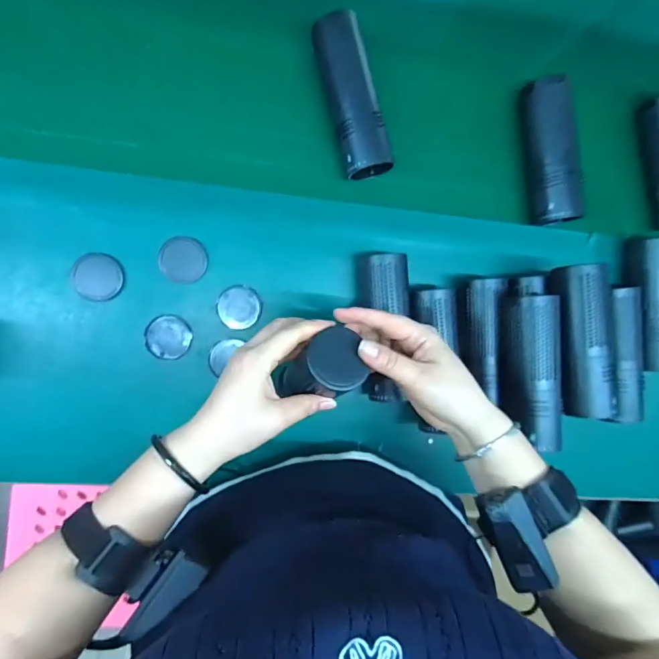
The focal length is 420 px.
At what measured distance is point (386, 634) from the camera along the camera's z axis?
0.187 meters

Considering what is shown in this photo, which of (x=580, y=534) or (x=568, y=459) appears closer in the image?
(x=580, y=534)

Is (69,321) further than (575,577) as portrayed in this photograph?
Yes

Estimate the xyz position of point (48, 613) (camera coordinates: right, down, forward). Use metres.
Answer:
(-0.174, 0.176, 0.261)

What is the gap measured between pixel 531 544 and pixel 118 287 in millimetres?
454

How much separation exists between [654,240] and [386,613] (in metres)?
0.545

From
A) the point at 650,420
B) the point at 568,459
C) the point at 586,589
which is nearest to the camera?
the point at 586,589

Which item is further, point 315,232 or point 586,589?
point 315,232

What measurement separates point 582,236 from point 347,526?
1.539 feet

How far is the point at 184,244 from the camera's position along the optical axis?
469mm

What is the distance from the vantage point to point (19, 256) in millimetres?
449

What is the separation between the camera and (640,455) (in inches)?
39.76

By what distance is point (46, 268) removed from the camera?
0.451 m

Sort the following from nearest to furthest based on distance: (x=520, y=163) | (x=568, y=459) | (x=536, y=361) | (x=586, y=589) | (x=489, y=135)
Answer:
(x=586, y=589) < (x=536, y=361) < (x=520, y=163) < (x=489, y=135) < (x=568, y=459)

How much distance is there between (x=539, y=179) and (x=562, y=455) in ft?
3.153

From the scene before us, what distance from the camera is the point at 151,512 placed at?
0.292 m

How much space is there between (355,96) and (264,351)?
1.009 feet

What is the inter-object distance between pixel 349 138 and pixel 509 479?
36.8cm

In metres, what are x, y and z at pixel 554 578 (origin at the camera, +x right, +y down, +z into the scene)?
(0.158, 0.175, 0.298)

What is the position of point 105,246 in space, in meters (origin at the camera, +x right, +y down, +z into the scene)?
(-0.245, -0.091, 0.461)

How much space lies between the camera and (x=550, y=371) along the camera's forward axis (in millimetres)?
434

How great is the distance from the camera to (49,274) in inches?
17.81

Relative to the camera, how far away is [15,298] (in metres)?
0.453
